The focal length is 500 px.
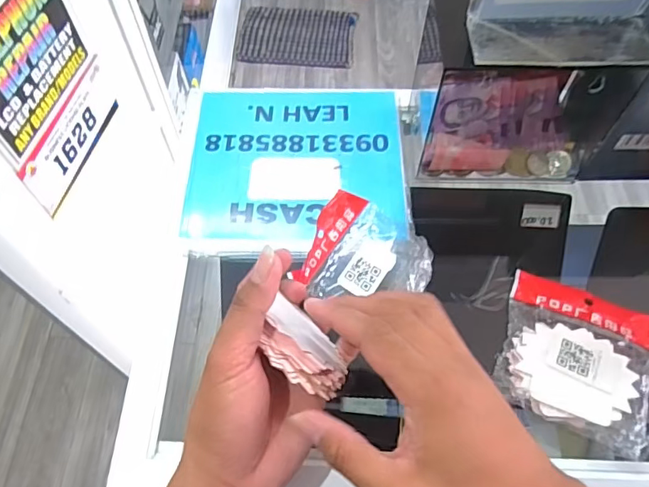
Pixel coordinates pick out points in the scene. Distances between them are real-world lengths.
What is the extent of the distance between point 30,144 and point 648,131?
85.3cm

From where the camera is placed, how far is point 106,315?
43.17 inches

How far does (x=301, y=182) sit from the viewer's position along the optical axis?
483mm

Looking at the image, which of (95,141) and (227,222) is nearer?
(227,222)

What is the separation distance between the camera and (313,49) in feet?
6.744

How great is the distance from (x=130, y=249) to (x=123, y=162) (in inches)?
8.07

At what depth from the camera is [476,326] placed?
1.831ft

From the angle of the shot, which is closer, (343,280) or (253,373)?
(253,373)

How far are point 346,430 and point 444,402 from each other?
54mm

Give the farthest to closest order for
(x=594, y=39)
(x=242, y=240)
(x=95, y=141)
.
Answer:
(x=95, y=141) → (x=242, y=240) → (x=594, y=39)

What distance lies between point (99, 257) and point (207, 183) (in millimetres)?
704

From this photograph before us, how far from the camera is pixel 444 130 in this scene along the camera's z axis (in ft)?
1.556

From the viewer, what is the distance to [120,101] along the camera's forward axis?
3.442ft

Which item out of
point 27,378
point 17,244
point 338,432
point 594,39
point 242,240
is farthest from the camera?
point 27,378

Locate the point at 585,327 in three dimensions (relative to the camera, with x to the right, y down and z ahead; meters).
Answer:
(0.203, 0.066, 0.397)

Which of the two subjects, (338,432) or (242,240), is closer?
(338,432)

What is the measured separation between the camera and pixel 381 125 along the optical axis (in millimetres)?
513

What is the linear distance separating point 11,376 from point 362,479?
150.6cm

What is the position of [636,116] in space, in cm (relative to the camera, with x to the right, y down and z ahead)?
(24.5, -10.0, 40.7)

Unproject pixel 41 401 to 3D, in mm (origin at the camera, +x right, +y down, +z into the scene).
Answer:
(-811, 451, 1373)

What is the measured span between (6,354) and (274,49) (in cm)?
148.7

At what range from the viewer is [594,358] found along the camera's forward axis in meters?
0.377

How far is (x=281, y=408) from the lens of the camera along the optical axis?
0.307m
